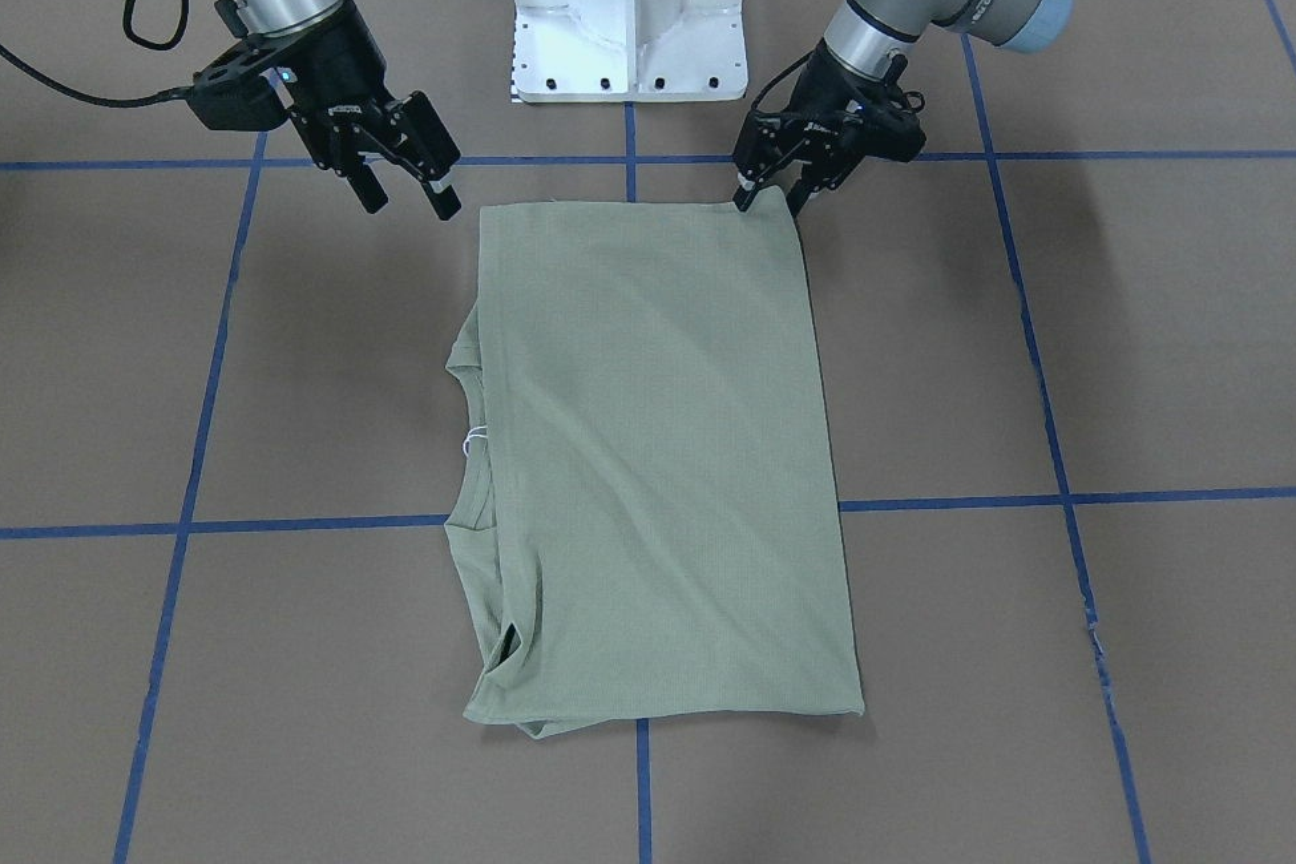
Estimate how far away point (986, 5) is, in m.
0.783
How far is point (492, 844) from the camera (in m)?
0.720
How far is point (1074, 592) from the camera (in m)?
0.819
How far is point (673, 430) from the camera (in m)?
0.855
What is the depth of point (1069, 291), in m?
0.958
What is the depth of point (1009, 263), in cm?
96.6
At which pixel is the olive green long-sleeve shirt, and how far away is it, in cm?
(645, 511), 80.8 cm
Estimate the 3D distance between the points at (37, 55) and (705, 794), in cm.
106.3
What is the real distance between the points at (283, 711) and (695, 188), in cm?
63.2
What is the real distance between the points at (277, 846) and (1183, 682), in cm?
75.2
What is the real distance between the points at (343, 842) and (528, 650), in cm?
19.6
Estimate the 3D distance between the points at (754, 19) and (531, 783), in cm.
85.0
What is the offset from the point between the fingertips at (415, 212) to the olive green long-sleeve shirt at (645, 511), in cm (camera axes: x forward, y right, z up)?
3.0, 19.3, -25.8
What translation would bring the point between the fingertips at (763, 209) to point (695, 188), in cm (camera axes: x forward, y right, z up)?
3.2, -7.1, 2.9
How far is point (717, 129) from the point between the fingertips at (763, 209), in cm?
13.0
